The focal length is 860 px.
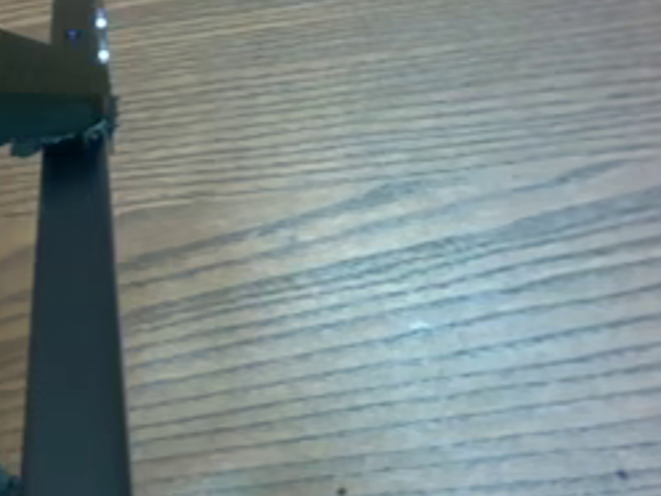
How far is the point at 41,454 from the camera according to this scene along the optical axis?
69mm

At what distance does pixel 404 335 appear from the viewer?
0.329 meters

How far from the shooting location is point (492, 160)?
345mm

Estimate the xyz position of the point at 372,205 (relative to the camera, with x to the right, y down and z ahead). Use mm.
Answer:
(14, -16, 341)

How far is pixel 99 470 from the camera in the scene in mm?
69

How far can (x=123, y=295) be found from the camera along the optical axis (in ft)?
1.090

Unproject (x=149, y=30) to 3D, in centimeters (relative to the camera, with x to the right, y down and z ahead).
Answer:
(-7.7, -9.3, 36.1)

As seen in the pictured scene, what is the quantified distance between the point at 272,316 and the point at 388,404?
2.05 inches

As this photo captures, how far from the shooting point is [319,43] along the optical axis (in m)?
0.358

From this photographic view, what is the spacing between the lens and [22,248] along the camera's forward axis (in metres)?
0.337

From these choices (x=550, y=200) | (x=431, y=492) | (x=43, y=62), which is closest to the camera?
(x=43, y=62)

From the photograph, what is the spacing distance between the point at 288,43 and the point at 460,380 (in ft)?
0.487

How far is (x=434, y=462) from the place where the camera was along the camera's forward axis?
31.9cm

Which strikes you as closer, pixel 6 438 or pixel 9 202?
pixel 6 438

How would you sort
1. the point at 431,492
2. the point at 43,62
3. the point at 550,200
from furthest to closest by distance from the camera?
the point at 550,200, the point at 431,492, the point at 43,62

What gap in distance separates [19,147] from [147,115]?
26.0 cm

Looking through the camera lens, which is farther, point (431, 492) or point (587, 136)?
point (587, 136)

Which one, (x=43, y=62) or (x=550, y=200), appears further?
(x=550, y=200)

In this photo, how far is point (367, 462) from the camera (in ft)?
1.045

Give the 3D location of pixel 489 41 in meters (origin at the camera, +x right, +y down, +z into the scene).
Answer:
(0.059, -0.081, 0.357)

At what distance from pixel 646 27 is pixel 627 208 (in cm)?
7.2

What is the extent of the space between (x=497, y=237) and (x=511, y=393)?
0.185 feet

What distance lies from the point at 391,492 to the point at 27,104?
0.823 ft
